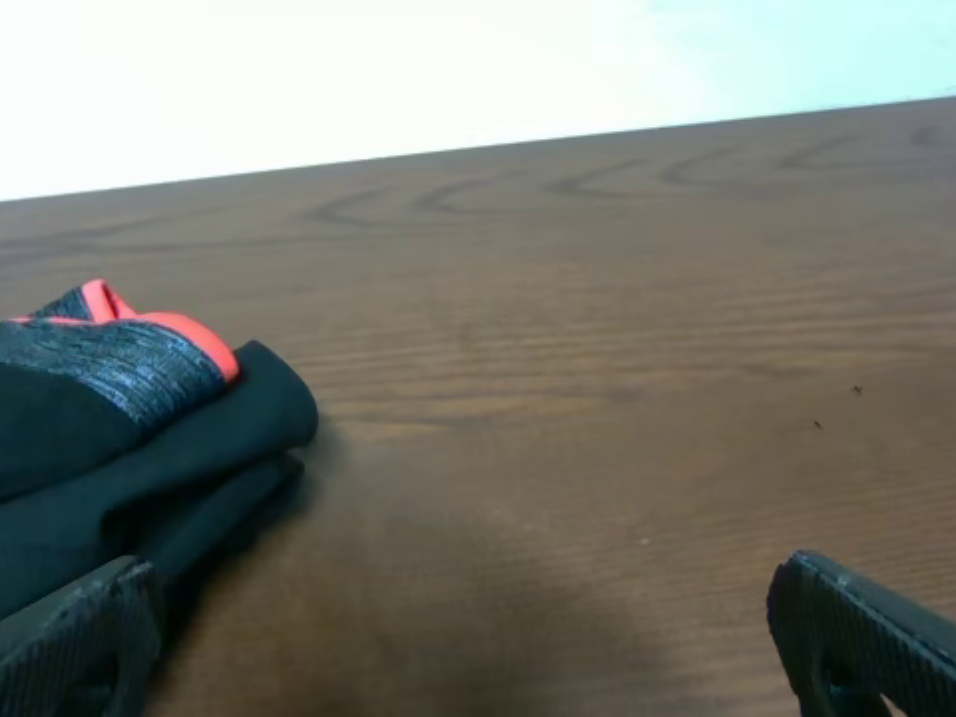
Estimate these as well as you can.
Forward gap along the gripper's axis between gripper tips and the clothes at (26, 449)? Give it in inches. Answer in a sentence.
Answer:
Ignoring sideways offset, the clothes at (26, 449) is ahead of the fingertips along the gripper's pointing direction by 4 in.
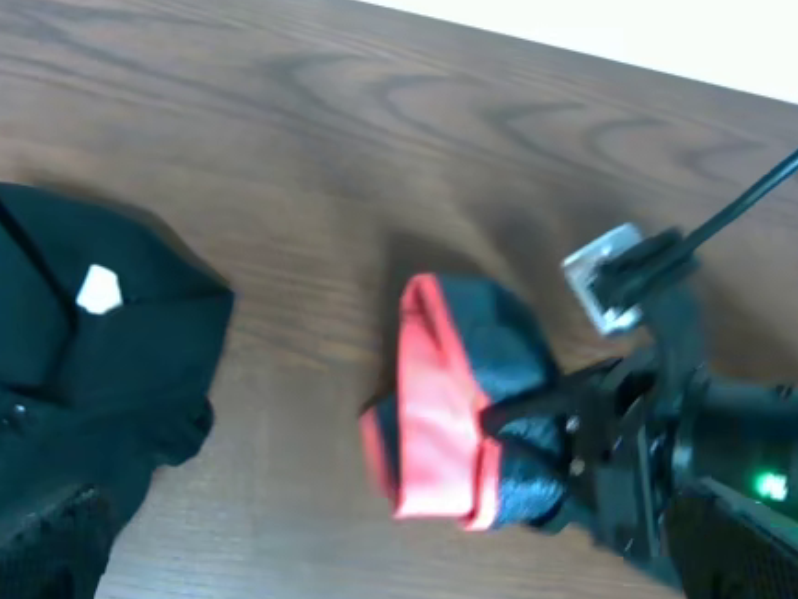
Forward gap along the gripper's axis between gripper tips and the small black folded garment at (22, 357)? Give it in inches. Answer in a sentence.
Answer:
Ignoring sideways offset, the small black folded garment at (22, 357) is ahead of the fingertips along the gripper's pointing direction by 9 in.
